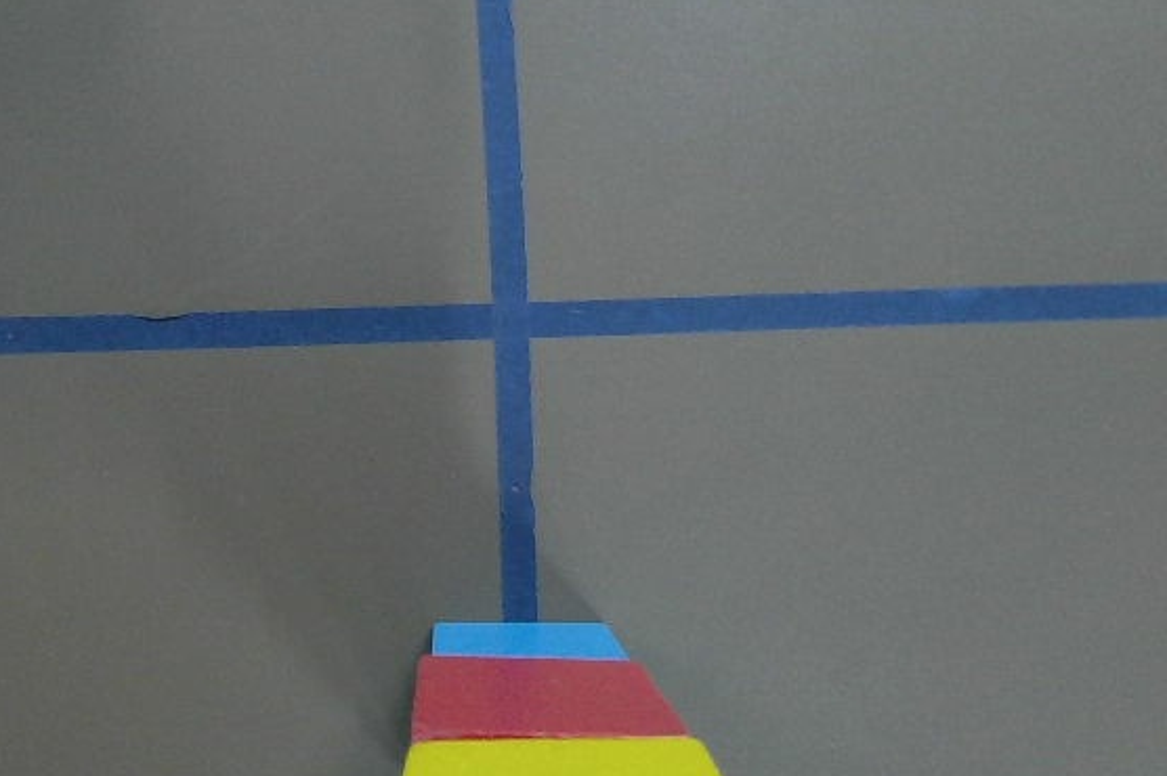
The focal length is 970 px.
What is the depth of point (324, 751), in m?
0.27
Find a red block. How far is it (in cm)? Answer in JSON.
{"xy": [469, 697], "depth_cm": 20.2}
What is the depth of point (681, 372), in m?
0.27
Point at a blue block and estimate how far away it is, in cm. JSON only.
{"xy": [582, 640], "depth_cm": 25.8}
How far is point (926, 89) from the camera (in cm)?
27.5
